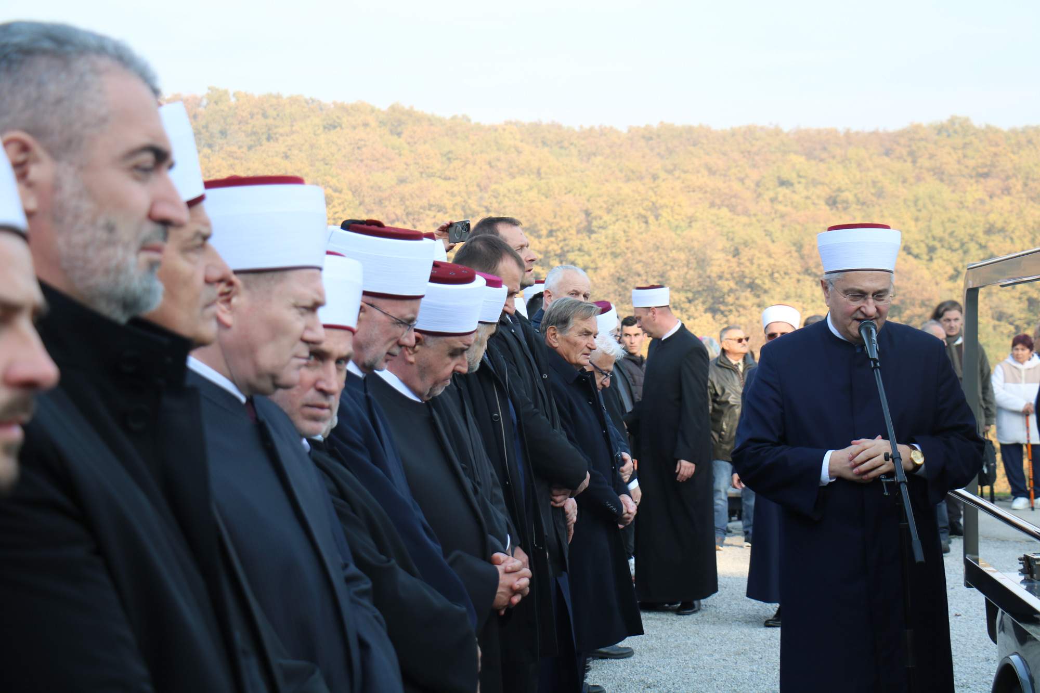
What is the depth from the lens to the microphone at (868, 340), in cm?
406.2
